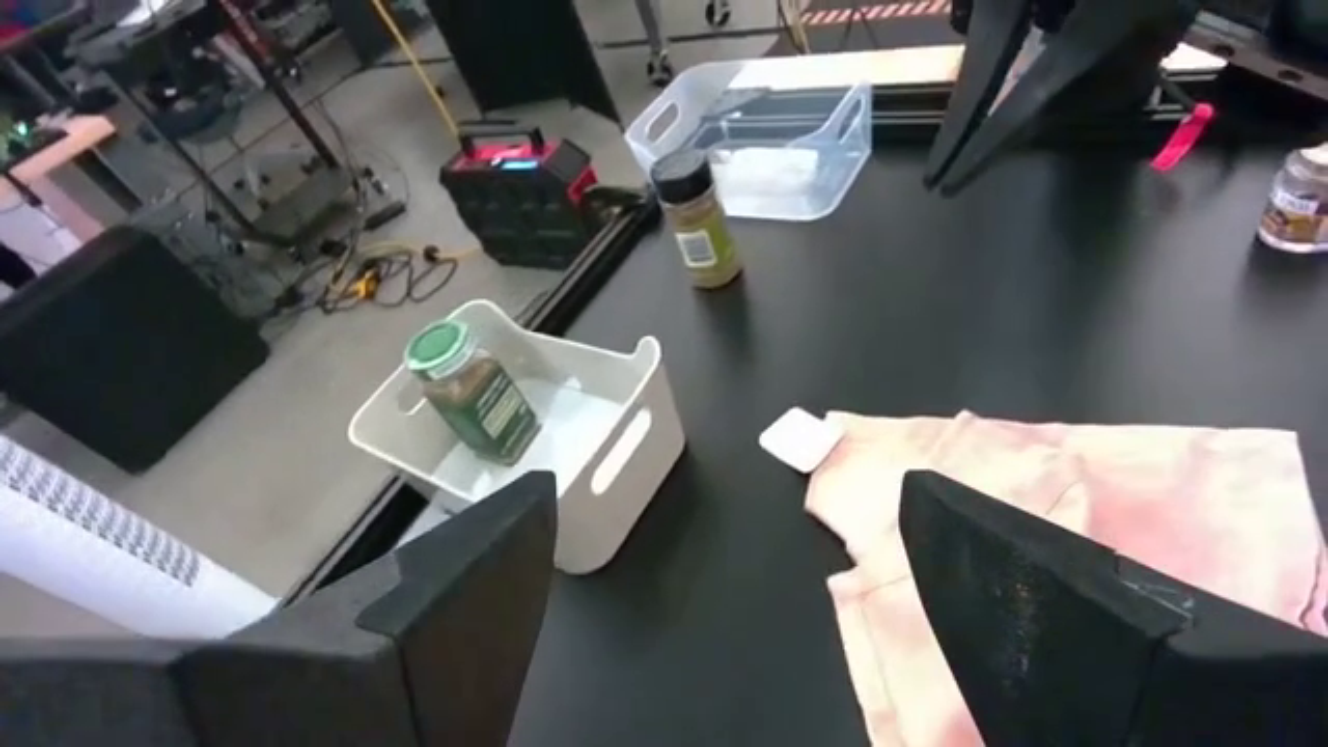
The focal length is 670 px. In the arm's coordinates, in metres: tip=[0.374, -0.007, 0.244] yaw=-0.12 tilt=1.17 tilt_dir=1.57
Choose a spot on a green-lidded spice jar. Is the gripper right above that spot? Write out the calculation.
Green-lidded spice jar: at (472, 393)
Spot straight below the gripper: below the image
Offset right in the image ≈ -0.195 m
Offset up in the image ≈ 0.243 m
Image right, in the arm's axes = (cos(yaw), sin(yaw)) = (cos(-0.12), sin(-0.12)) = (0.993, -0.120)
Image up, in the arm's axes = (-sin(yaw), cos(yaw)) = (0.120, 0.993)
Move = offset right × image right + offset up × image up = -0.195 × (0.993, -0.120) + 0.243 × (0.120, 0.993) = (-0.164, 0.265) m
Target = tip + move = (0.374, -0.007) + (-0.164, 0.265) = (0.210, 0.258) m
Distance to move = √((-0.164)² + 0.265²) = 0.312 m
Lined up (within 0.02 m)? 0.312 ≥ 0.02, so no
